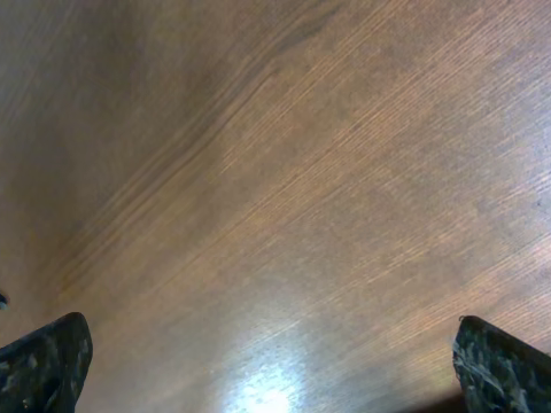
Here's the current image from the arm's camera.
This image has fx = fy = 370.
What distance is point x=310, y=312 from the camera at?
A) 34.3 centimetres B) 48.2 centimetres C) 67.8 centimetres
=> A
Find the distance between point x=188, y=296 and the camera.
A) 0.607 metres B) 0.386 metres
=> B
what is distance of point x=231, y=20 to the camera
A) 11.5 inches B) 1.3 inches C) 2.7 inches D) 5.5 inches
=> A
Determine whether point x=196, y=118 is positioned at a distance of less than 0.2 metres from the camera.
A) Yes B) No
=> B
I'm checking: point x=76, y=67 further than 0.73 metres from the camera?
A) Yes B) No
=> B
